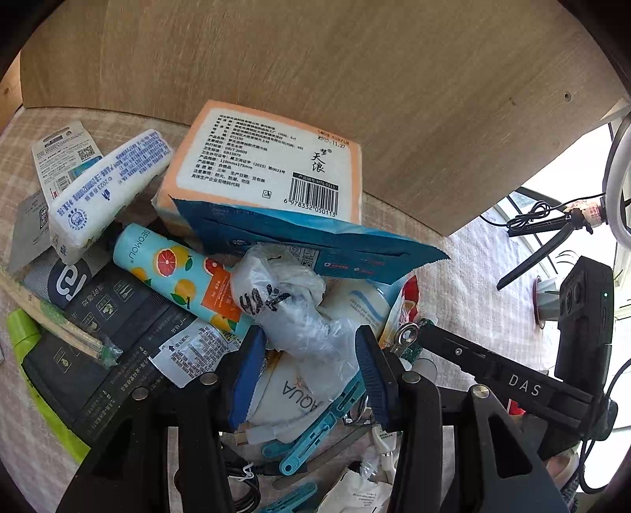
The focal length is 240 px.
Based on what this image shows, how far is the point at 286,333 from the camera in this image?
0.350ft

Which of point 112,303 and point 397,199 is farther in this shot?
point 397,199

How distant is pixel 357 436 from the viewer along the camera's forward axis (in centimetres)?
15.2

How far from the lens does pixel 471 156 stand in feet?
0.485

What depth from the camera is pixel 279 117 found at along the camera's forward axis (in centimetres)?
13.2

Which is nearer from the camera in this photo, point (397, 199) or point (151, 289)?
point (151, 289)

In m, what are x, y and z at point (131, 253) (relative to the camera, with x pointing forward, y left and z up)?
(0.093, 0.087, 0.007)

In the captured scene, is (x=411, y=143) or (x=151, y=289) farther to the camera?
(x=411, y=143)

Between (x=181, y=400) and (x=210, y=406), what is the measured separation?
0.010m

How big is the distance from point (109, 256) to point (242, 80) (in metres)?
0.137

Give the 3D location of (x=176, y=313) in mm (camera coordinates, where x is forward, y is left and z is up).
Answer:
(115, 73, -25)

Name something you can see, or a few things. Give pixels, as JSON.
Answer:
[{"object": "crumpled clear plastic bag", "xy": [292, 312]}]

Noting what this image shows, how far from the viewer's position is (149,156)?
0.091 metres

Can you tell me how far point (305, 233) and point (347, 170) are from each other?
6.9 cm

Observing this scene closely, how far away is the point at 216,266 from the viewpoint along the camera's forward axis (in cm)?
11.7

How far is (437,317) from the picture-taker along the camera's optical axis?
0.705 feet

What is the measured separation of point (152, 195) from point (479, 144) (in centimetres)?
24.1

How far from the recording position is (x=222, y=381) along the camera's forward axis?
7.5cm
